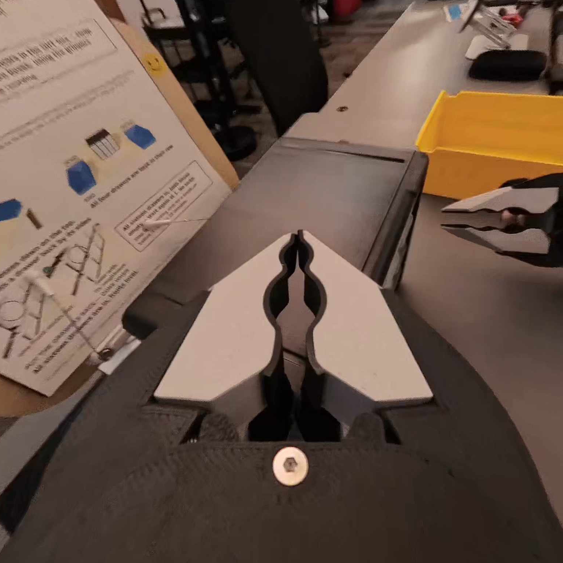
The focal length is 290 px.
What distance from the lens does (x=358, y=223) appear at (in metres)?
0.229

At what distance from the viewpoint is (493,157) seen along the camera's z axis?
412 mm

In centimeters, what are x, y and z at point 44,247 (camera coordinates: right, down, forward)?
(-20.1, -3.1, 26.3)

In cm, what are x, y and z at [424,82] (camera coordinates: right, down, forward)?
(44.9, -62.6, 84.9)

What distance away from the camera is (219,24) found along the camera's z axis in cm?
219.6

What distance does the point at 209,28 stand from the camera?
6.578ft

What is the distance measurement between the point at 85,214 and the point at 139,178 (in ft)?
0.210

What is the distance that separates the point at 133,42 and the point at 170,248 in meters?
0.213

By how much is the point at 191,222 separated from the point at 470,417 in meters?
0.346

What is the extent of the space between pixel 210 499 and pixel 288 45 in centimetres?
119.0

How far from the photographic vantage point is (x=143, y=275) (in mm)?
323

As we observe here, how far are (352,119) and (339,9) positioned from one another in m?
4.188

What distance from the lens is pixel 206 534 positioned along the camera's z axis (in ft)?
0.153

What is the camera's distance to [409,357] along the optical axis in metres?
0.073

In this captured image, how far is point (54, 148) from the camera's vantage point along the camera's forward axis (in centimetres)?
25.8

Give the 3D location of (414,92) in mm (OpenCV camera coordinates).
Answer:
(399, -572, 823)

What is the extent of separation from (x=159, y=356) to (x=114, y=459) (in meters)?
0.023

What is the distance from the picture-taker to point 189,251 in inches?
9.62
